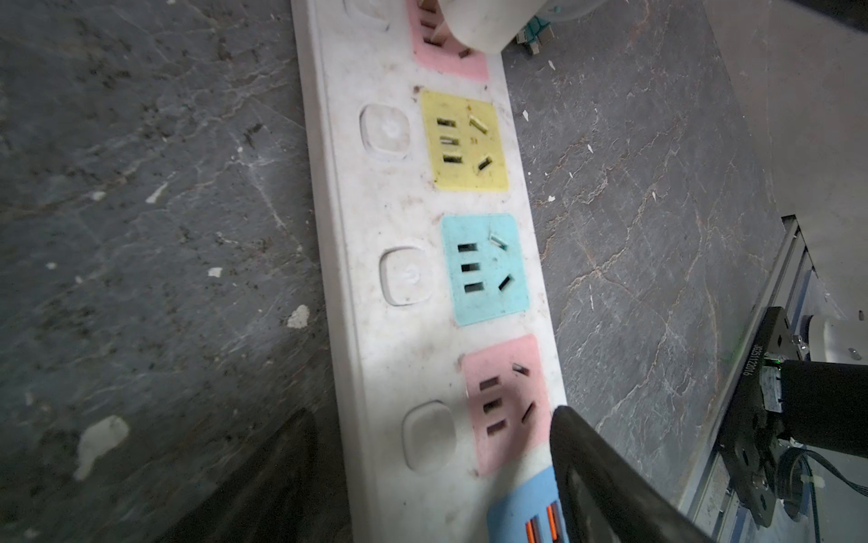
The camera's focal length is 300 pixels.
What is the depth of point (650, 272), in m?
0.216
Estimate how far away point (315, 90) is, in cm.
8.9
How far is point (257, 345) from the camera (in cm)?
9.4
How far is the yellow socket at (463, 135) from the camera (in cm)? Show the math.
Real size ≈ 3.3 cm
Endpoints: (457, 96), (472, 191)
Size in pixels = √((472 - 457)² + (191 - 96)²) = 96 px
Depth = focal length · real size / size in pixels = 300 · 3.3 / 96 = 10.3 cm
